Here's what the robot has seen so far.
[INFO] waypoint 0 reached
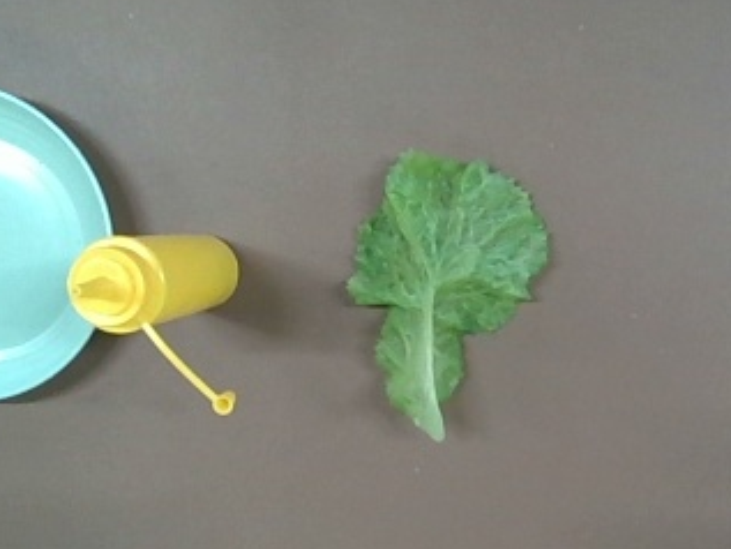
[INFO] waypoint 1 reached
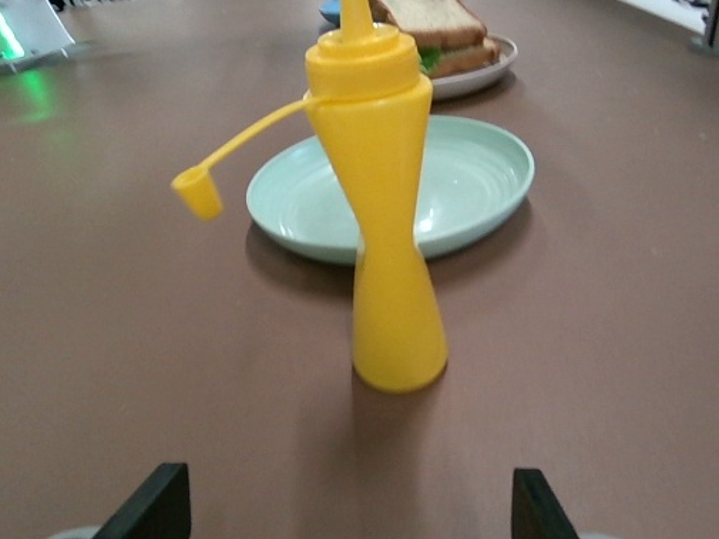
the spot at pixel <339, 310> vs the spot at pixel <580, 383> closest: the spot at pixel <580, 383>
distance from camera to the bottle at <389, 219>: 21 cm
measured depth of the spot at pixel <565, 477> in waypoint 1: 20 cm
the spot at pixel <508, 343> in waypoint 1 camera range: 27 cm
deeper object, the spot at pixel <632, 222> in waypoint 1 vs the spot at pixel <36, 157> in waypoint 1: the spot at pixel <36, 157> in waypoint 1
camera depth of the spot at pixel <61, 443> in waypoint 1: 26 cm
